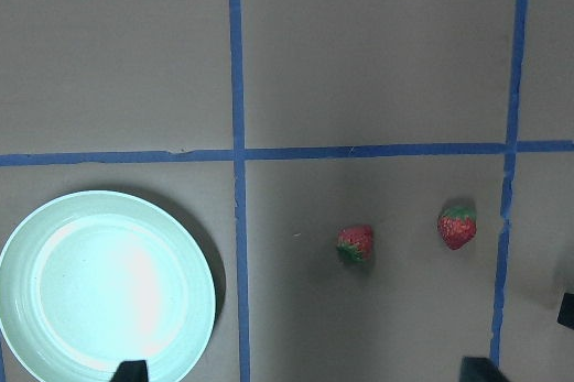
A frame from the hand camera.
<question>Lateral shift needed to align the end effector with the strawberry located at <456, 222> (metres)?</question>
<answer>right 0.144</answer>
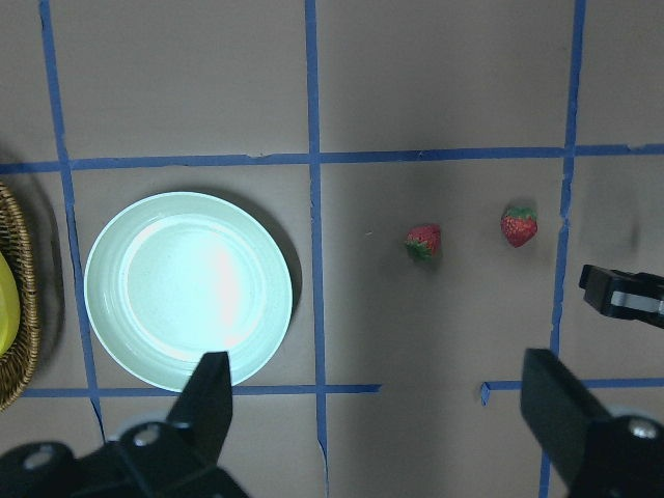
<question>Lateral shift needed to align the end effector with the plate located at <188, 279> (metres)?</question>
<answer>left 0.167</answer>
